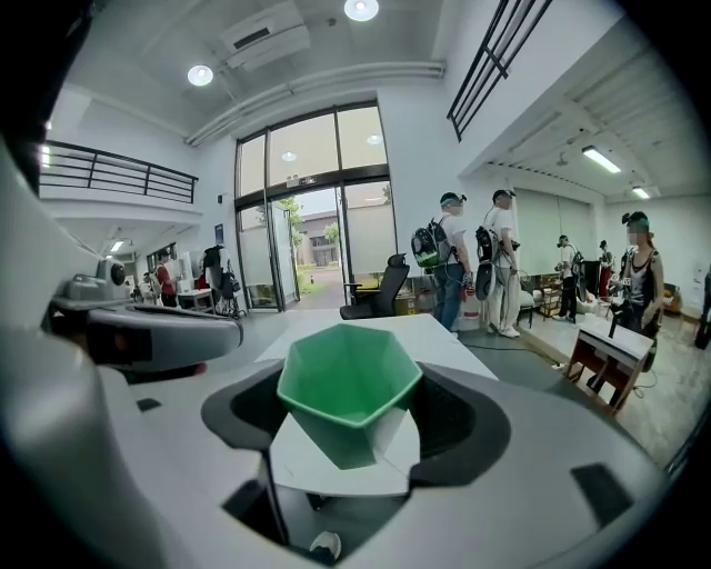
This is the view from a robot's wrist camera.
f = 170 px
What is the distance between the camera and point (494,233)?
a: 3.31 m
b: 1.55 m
b
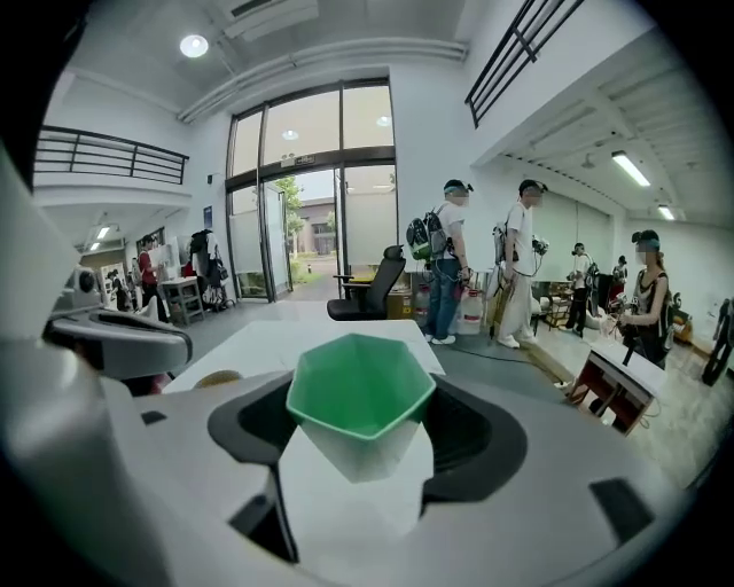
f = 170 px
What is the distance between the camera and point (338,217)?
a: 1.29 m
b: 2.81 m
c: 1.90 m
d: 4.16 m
b
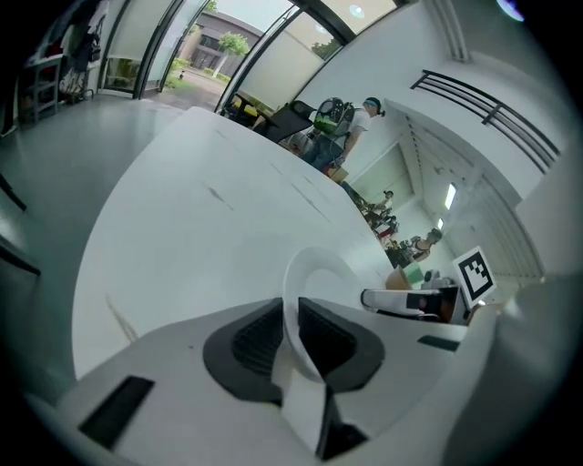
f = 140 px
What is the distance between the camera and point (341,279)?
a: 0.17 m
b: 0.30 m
a
